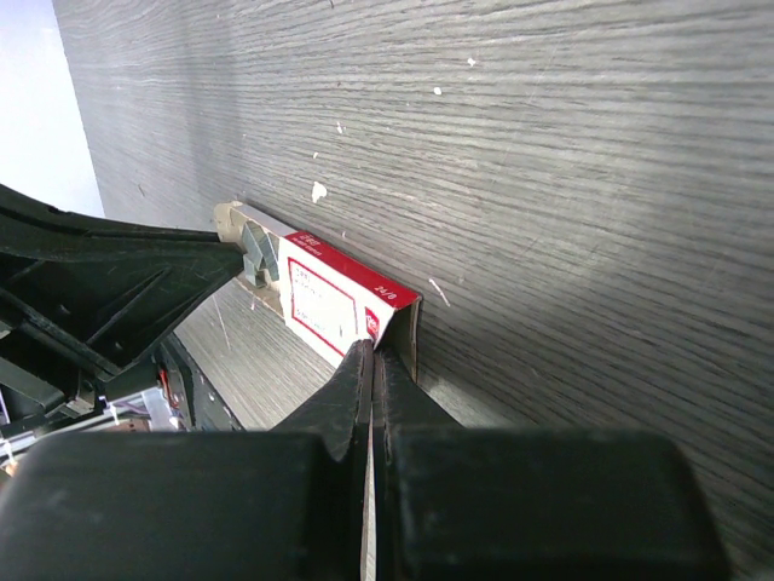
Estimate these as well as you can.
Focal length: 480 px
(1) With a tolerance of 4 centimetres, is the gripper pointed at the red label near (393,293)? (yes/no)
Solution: Yes
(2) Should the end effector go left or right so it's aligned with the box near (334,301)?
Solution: Left
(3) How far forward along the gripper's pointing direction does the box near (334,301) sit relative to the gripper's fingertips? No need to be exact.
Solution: 2 centimetres
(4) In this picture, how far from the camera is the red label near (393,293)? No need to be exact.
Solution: 14 centimetres
